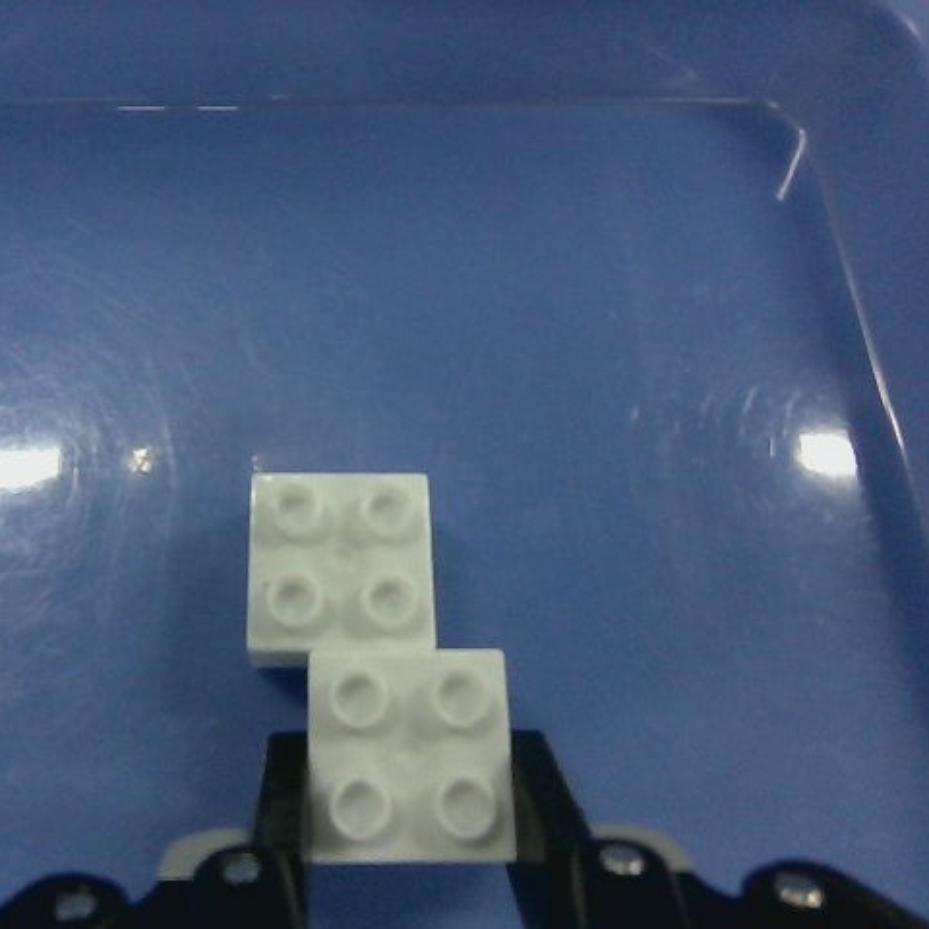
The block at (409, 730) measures 3.1 cm across.
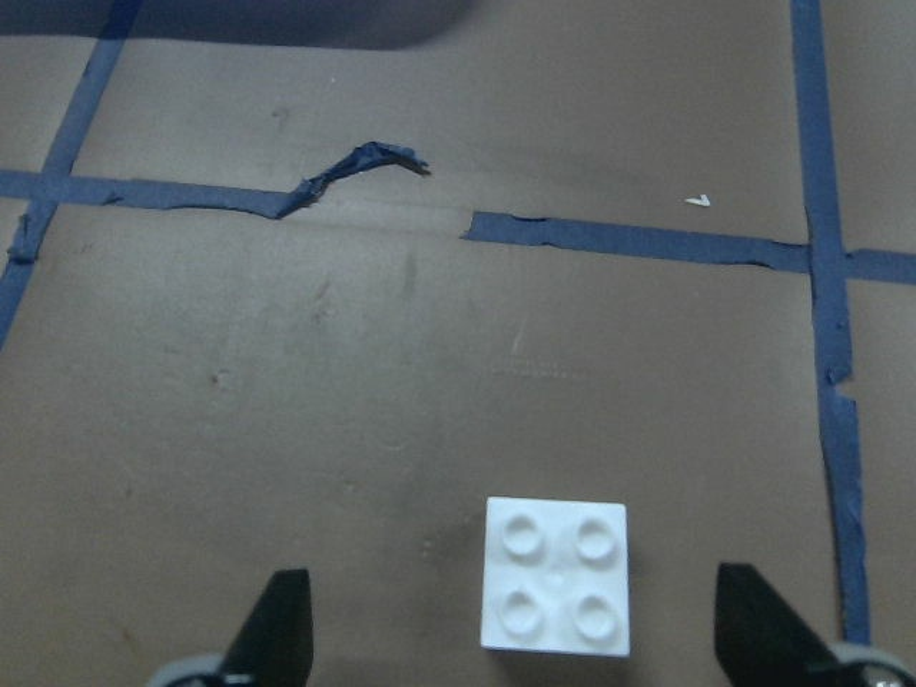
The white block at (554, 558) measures 3.2 cm across.
